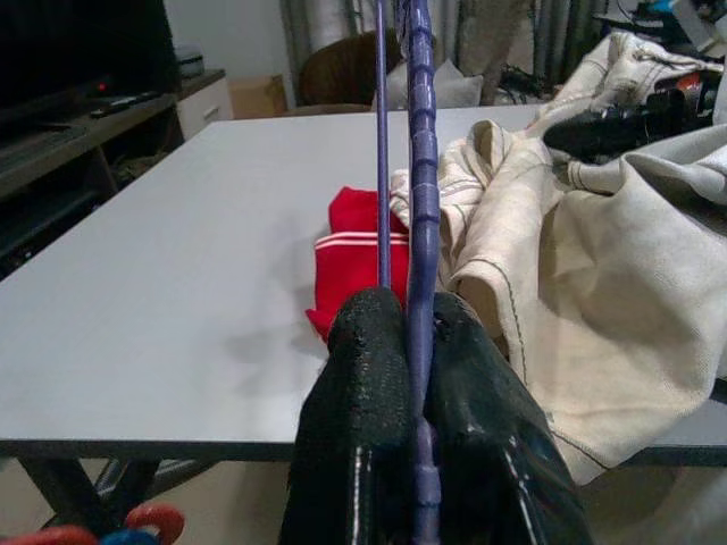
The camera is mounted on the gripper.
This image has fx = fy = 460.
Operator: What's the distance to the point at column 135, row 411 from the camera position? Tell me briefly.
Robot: Maybe 0.257 meters.
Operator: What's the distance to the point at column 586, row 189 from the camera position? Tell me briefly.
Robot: Maybe 0.295 meters.
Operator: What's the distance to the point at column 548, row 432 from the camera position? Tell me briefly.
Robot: Maybe 0.062 meters.
